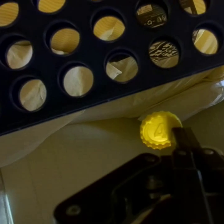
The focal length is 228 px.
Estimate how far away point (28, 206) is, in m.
1.194
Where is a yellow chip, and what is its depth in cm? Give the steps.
Location: (157, 130)
Endpoints: (152, 148), (167, 111)
Size in the image = sqrt((167 - 152)**2 + (148 - 111)**2) = 40 px
Physical size ~ 3.1 cm
Distance from the camera = focal length * physical size / size in the image = 228 * 3.1 / 40 = 17.7 cm
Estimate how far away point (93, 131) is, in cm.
152.8
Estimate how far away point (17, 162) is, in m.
1.210
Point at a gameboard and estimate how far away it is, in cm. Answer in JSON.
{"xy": [93, 54], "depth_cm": 17.0}
